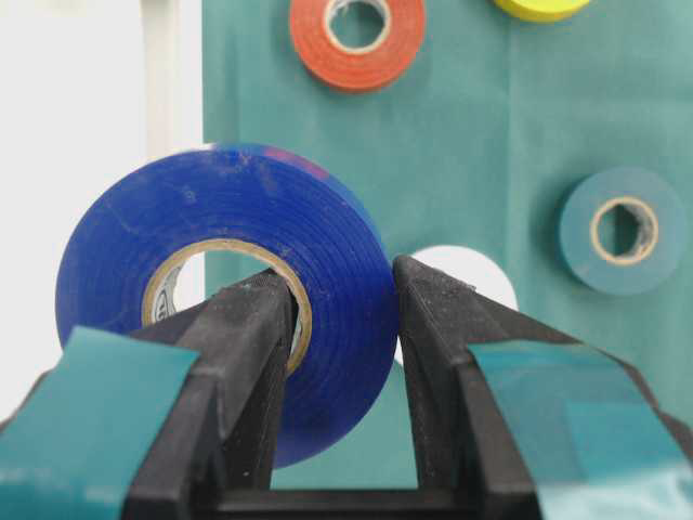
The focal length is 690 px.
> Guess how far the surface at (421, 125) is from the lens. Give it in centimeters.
40.0 cm
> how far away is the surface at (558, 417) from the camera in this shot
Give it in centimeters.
7.6 cm
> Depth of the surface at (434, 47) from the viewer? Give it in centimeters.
39.8 cm
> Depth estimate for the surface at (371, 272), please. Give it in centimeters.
14.8 cm
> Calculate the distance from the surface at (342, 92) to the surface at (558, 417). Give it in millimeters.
343 mm
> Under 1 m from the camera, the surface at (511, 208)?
Yes
